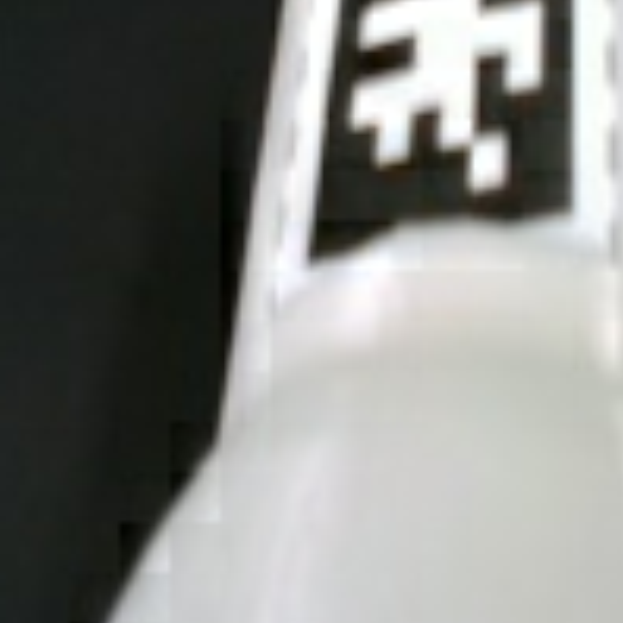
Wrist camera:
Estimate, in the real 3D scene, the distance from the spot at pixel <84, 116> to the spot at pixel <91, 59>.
I get 0.5 cm.
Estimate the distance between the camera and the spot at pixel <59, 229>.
I'd say 12.0 cm.
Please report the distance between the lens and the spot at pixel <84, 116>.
Roughly 12.5 cm from the viewpoint.
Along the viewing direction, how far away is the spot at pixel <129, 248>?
Close to 12.0 cm.
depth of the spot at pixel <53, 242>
It's 12.0 cm away.
